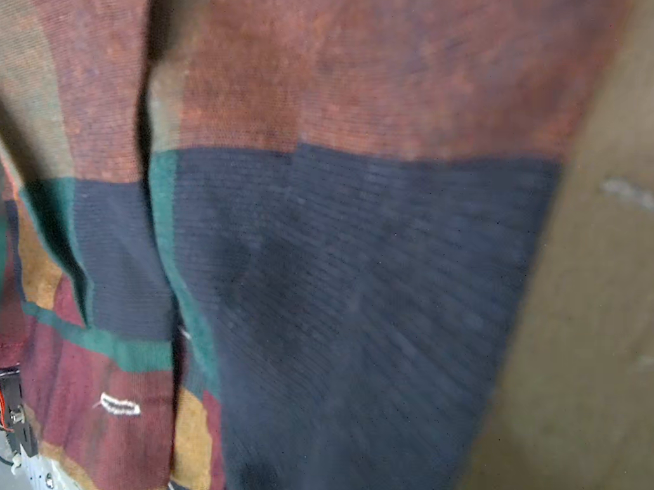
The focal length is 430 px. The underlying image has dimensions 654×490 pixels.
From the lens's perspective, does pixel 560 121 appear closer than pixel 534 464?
Yes

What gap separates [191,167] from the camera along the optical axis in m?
0.078

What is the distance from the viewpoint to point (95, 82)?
8.8 centimetres

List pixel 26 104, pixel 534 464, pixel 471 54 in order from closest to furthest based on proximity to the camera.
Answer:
pixel 471 54 → pixel 534 464 → pixel 26 104

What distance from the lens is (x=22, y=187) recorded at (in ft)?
0.381

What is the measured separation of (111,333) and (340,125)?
9.1 cm

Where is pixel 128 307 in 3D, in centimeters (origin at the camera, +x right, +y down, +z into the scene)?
(-5.3, 1.5, 10.7)

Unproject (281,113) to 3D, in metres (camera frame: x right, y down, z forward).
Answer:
(-0.008, -0.020, 0.069)

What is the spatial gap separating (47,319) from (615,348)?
0.547 ft

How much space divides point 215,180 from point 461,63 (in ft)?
0.144

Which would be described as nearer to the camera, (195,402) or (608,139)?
(608,139)

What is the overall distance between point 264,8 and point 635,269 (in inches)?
2.52

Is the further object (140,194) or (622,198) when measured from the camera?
(140,194)

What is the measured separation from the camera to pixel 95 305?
0.117 metres

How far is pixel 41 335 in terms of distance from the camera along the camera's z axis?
0.510ft

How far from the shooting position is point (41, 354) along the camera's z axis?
0.159m

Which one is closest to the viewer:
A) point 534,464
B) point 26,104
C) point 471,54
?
point 471,54

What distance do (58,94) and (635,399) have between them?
0.126 m

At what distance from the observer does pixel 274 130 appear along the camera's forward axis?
0.070 metres

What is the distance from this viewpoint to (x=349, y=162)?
0.210 feet

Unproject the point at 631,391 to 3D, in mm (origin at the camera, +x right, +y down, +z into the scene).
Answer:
(42, 19, 69)

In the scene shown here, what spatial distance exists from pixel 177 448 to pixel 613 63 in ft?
0.413

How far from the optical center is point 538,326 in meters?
0.073
